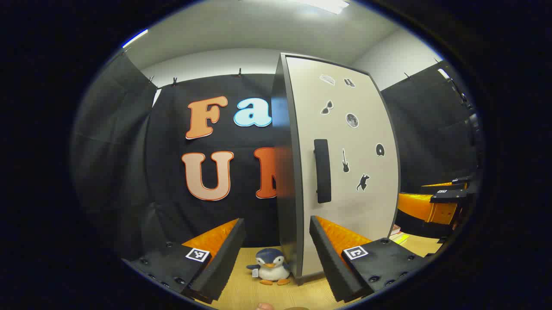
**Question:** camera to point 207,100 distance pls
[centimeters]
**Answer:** 71.9 cm

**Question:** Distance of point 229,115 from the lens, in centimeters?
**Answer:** 72.7 cm

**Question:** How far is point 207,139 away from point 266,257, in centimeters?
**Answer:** 68.9 cm

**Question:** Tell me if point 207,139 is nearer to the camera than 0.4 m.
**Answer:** no

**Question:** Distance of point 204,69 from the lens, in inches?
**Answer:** 30.5 in

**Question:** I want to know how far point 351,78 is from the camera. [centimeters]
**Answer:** 33.9 cm

